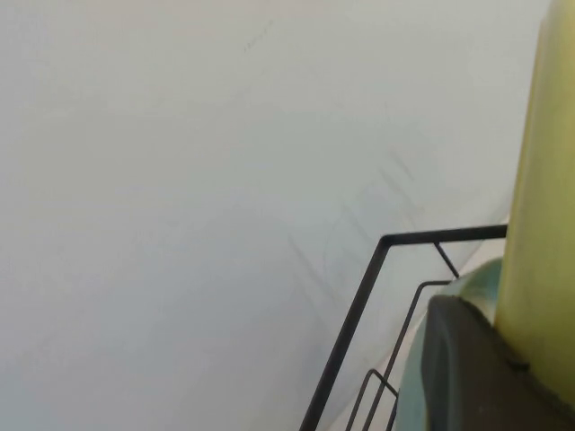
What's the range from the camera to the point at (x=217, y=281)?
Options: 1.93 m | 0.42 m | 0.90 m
0.42 m
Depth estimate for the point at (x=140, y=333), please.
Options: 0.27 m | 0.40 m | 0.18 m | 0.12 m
0.40 m
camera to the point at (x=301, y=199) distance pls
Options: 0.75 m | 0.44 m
0.44 m
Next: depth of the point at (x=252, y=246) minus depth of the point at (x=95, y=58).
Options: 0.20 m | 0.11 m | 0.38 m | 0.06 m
0.06 m
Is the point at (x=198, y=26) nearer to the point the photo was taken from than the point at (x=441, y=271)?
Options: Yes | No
Yes
